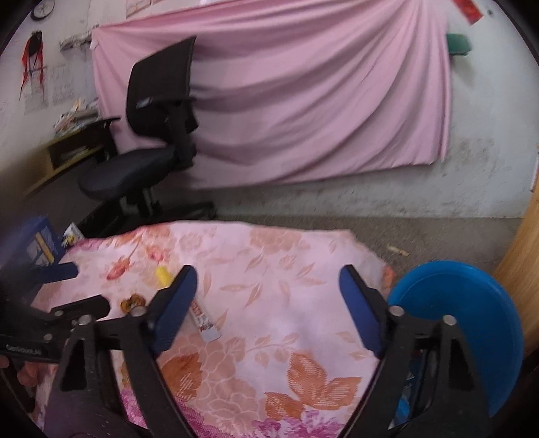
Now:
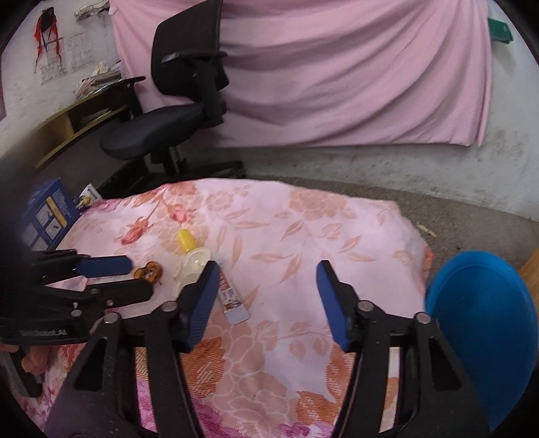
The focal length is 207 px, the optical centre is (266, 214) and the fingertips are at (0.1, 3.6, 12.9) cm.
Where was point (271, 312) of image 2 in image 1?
[238, 330]
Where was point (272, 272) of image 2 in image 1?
[237, 299]
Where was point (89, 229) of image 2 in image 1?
[76, 266]
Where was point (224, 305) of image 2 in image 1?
[198, 328]
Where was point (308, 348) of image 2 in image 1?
[271, 357]
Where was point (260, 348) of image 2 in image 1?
[231, 360]
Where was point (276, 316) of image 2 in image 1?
[243, 334]
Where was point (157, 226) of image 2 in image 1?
[137, 265]
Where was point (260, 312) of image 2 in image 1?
[229, 331]
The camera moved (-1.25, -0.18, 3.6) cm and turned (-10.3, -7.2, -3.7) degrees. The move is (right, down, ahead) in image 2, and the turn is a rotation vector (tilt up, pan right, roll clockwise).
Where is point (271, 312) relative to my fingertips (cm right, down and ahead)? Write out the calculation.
Same point in image 1: (238, 330)
Lens distortion: too large to triangulate
Depth ≈ 14.1 cm
Right of the camera ≈ 0.4 cm
Down from the camera ≈ 7.2 cm
From the fingertips = (right, down, depth) − fingertips = (0.4, 7.2, 14.1) − (0.1, 3.6, 12.9) = (0.3, 3.6, 1.2) cm
If I closed now, would that point be between the fingertips? no
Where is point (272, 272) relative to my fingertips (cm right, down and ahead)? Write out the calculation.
Same point in image 1: (237, 299)
Lens distortion: too large to triangulate
Depth ≈ 17.1 cm
Right of the camera = (x − centre x) × depth ÷ focal length = (272 − 266) × 17.1 ÷ 207 = 0.5 cm
Down from the camera = (y − centre y) × depth ÷ focal length = (272 − 214) × 17.1 ÷ 207 = 4.8 cm
From the fingertips = (right, down, depth) − fingertips = (0.5, 4.8, 17.1) − (0.1, 3.6, 12.9) = (0.4, 1.2, 4.2) cm
If I closed now, would that point be between the fingertips? no
